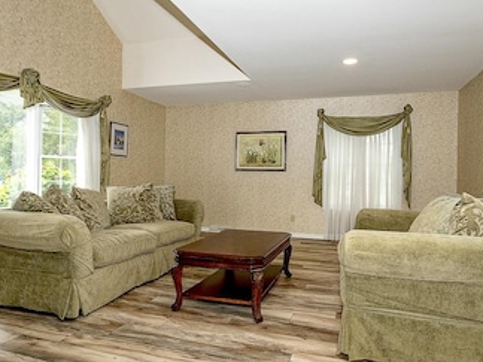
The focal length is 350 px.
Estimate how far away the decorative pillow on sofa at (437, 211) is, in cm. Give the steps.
Edge pixels: (408, 231), (460, 195)
True span ≈ 39.5 cm
Span in the image = √((460 - 408)² + (231 - 195)²) = 63 px
Distance from the camera = focal length × true span / span in the image = 350 × 39.5 / 63 = 219.4 cm
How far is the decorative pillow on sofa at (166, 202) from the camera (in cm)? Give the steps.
Edge pixels: (163, 184), (165, 220)
True span ≈ 39.5 cm
Span in the image = √((165 - 163)² + (220 - 184)²) = 36 px
Distance from the camera = focal length × true span / span in the image = 350 × 39.5 / 36 = 384.0 cm
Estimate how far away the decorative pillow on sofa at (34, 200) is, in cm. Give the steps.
Edge pixels: (11, 207), (57, 210)
True span ≈ 34.9 cm
Span in the image = √((57 - 11)² + (210 - 207)²) = 46 px
Distance from the camera = focal length × true span / span in the image = 350 × 34.9 / 46 = 265.5 cm
